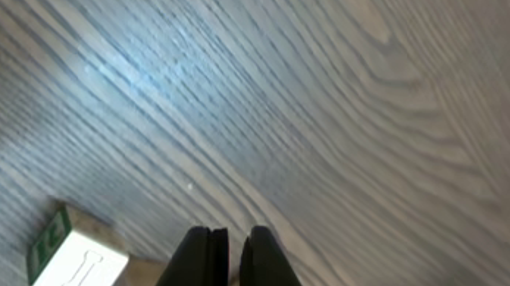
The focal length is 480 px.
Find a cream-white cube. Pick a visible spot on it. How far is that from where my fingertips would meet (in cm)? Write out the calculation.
Where the fingertips would meet: pixel (215, 253), depth ≈ 9.5 cm
Cream-white cube: pixel (77, 260), depth ≈ 19.7 cm
Forward = object depth - fingertip depth = 19.7 - 9.5 = 10.2 cm
Right of the fingertips ≈ -5.8 cm
Down from the fingertips ≈ 3.9 cm
Straight-line distance = sqrt(forward^2 + right^2 + down^2) = sqrt(10.2^2 + (-5.8)^2 + 3.9^2) = 12.4 cm
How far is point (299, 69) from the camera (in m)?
0.260
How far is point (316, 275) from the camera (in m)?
0.294
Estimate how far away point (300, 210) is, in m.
0.279
